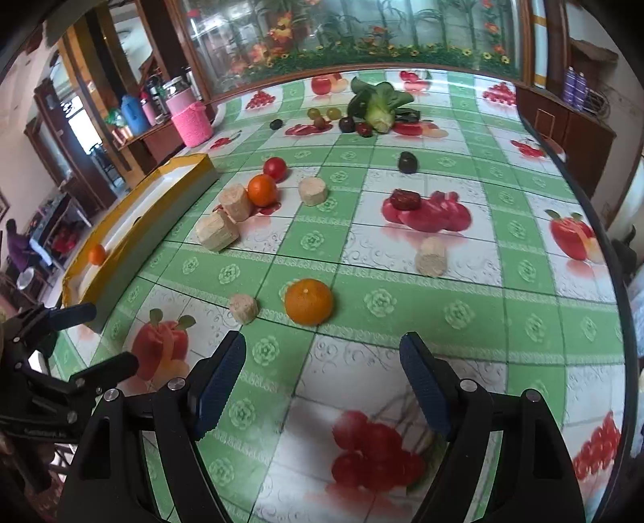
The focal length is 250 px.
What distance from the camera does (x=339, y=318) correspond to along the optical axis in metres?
0.17

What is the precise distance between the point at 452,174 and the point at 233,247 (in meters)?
0.25

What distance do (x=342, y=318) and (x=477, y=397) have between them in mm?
113

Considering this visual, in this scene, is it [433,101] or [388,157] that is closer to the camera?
[388,157]

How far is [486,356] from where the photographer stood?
12.6cm

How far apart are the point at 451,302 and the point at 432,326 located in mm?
23

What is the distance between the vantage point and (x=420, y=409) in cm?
11.9

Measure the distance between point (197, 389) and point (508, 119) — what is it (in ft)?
1.93

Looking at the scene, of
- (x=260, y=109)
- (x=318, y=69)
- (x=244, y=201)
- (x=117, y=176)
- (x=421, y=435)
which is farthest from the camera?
(x=117, y=176)

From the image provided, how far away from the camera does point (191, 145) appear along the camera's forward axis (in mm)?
483

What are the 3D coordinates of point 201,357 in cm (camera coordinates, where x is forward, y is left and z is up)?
(16.8, 9.2, -6.9)

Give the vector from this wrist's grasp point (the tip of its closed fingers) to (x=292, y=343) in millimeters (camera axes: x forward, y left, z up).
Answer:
(34, 20, -15)

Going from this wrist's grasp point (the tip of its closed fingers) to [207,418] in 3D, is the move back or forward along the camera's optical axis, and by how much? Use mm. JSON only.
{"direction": "back", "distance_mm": 65}

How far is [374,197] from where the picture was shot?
23.6 cm

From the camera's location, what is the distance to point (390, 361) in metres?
0.14

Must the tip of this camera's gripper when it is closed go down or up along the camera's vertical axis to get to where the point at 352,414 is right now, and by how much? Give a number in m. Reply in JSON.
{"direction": "down", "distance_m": 0.049}

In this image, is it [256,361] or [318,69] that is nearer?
[256,361]

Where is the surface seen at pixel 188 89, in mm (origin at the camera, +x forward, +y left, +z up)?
(388, 296, 404)

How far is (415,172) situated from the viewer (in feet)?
0.82

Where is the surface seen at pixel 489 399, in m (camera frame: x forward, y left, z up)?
(0.059, -0.056, -0.043)

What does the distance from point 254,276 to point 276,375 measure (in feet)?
0.29

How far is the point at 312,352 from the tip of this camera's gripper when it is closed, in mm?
34

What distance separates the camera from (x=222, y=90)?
3.695 ft

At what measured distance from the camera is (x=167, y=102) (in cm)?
38.7

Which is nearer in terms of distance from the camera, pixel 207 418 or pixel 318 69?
pixel 207 418

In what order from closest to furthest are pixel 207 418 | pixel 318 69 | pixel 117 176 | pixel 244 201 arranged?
pixel 207 418 < pixel 244 201 < pixel 318 69 < pixel 117 176

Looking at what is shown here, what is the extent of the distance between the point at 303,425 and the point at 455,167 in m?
0.30
